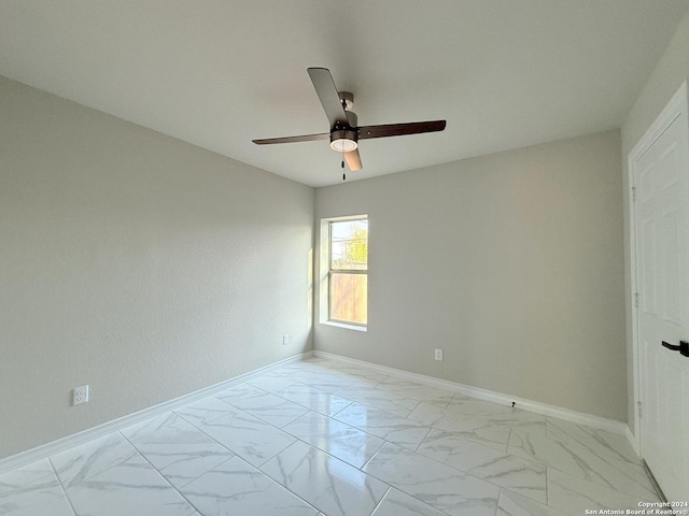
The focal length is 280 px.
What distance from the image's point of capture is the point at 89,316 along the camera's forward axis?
6.84 feet

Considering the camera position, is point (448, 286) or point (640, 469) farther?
point (448, 286)

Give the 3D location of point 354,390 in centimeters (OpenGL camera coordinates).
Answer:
(11, -139, -292)

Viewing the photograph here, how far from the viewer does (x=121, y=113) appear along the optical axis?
2.18 meters

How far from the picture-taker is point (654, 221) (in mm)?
1697

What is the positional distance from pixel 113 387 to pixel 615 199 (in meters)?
4.28

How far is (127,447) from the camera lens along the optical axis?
1.98 metres

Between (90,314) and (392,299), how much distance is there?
111 inches

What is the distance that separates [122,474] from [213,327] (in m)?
1.30

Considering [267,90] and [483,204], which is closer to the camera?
[267,90]

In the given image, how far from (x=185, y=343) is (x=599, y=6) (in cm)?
356

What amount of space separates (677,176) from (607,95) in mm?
804

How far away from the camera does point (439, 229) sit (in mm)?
3092

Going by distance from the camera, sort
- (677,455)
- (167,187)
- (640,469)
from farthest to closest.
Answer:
(167,187), (640,469), (677,455)

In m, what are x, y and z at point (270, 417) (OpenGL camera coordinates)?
(-0.63, -1.37, -2.38)

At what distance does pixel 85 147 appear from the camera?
6.81 feet

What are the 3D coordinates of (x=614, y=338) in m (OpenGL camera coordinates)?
(2.16, -0.64, -2.23)

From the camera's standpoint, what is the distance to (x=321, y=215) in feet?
13.4

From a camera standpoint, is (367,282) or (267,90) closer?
(267,90)

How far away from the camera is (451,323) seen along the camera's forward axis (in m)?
3.00

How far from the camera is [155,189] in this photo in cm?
246

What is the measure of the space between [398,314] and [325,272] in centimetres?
133

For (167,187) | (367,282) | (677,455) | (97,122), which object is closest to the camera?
(677,455)
